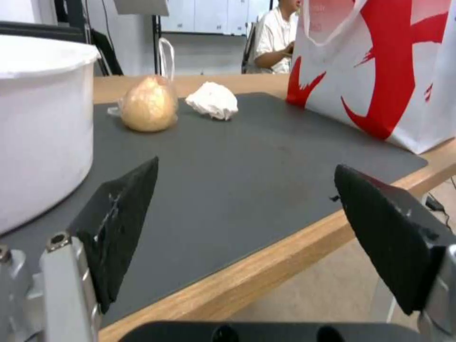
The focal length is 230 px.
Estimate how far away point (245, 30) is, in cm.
309.4
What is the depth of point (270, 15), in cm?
204.8
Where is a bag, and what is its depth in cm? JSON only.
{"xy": [374, 62], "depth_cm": 37.2}
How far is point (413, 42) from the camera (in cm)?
33.9
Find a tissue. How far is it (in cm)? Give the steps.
Location: (214, 100)
Edges: (198, 89), (231, 115)
Size in the image = √((231 - 198)² + (115 - 89)²) = 42 px
Actual size ≈ 7.7 cm
Depth = focal length · actual size / size in the image = 230 · 7.7 / 42 = 42.2 cm
